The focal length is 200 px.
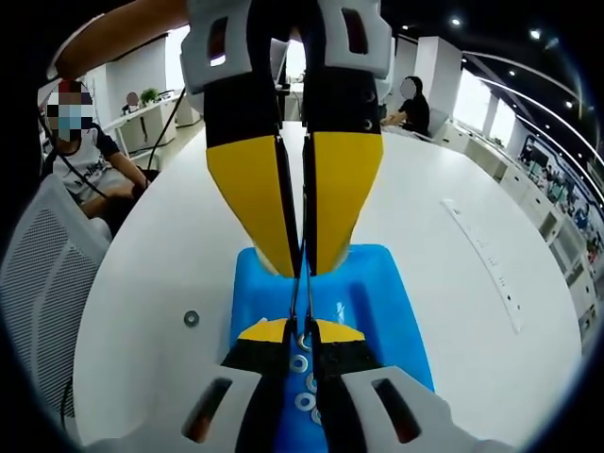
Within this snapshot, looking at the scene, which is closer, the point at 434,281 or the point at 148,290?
the point at 148,290

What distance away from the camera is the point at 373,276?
167 mm

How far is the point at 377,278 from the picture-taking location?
161 millimetres

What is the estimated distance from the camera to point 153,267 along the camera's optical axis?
17.8 cm

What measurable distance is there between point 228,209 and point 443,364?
1.034 ft

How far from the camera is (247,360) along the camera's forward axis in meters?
0.064

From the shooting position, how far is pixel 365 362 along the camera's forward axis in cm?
6.3

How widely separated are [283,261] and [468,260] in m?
0.299

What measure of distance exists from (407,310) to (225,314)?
149 millimetres

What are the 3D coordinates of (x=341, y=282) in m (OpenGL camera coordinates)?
(0.035, -0.050, -0.183)

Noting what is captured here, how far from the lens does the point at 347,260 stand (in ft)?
0.537

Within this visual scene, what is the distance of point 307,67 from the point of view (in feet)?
0.154

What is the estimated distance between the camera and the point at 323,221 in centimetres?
6.1

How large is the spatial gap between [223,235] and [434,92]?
14.792ft

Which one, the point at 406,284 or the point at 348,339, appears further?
the point at 406,284

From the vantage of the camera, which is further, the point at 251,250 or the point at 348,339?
the point at 251,250

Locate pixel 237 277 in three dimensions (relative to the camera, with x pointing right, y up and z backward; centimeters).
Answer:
(-4.7, -3.3, -13.2)
